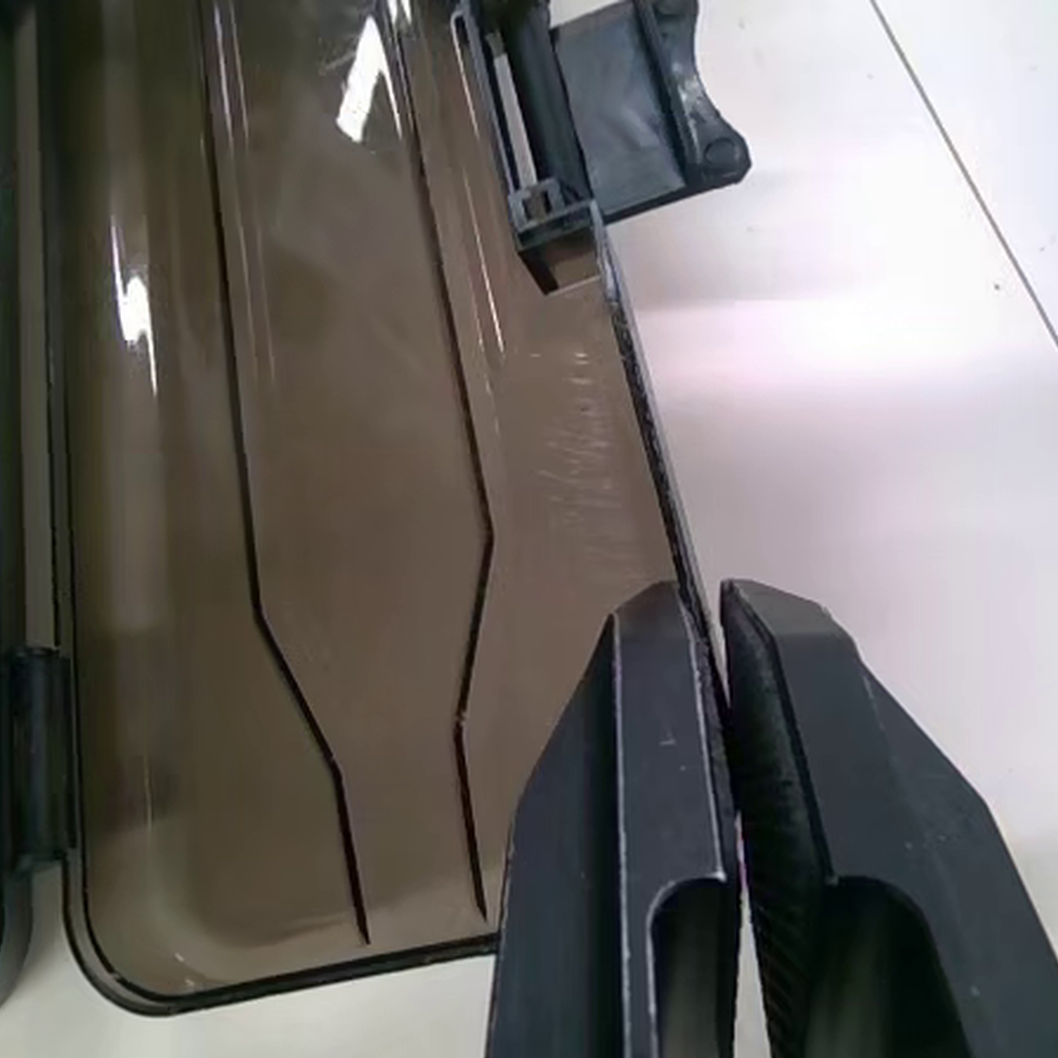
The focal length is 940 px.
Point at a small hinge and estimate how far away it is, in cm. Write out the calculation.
Pixel: (41, 671)
Endpoints: (40, 647), (44, 862)
Size in the image = √((44 − 40)² + (862 − 647)²) = 215 px
Physical size ≈ 3.1 cm
Depth = focal length × physical size / size in the image = 940 × 3.1 / 215 = 13.6 cm
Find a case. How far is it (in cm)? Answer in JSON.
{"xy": [308, 485], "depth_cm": 14.1}
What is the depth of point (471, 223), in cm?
14.1
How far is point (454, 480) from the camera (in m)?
0.135
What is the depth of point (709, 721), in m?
0.072
